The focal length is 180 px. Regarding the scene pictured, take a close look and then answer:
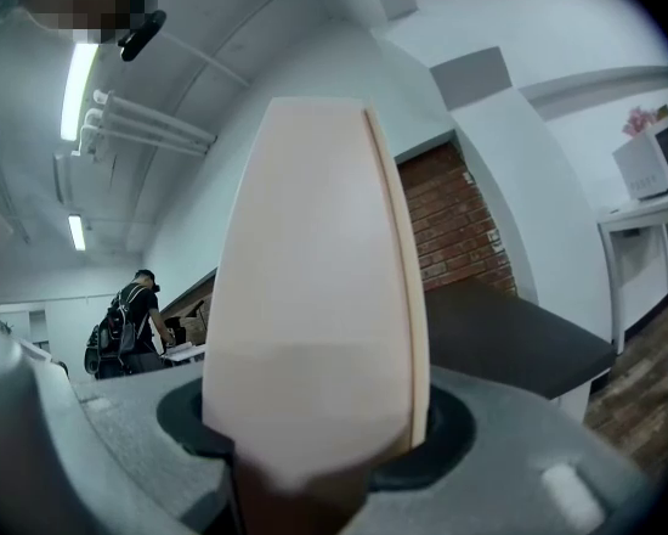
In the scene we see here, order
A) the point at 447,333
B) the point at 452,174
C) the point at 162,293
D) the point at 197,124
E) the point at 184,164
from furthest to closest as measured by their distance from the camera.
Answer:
the point at 162,293
the point at 184,164
the point at 197,124
the point at 452,174
the point at 447,333

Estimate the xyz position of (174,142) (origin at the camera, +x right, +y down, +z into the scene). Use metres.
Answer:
(-1.706, -1.372, 1.307)

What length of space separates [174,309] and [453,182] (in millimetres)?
3871

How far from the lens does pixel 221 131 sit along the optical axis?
4.784ft

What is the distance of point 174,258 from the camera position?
2.026 m

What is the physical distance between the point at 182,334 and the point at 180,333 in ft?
0.172

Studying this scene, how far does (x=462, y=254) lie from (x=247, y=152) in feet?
5.549

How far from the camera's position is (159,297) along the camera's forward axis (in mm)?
2523

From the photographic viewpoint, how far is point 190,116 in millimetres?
1291

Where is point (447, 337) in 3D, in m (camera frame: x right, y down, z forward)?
(0.301, 0.183, 0.437)

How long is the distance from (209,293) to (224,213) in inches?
39.55

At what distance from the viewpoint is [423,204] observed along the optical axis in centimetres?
89.7

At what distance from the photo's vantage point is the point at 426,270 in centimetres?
90.8

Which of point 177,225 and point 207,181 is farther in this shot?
point 177,225

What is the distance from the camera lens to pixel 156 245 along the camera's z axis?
248.7 cm

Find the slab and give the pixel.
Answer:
(313, 291)

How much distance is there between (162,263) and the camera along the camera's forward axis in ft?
7.632

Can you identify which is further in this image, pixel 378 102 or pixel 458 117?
pixel 378 102
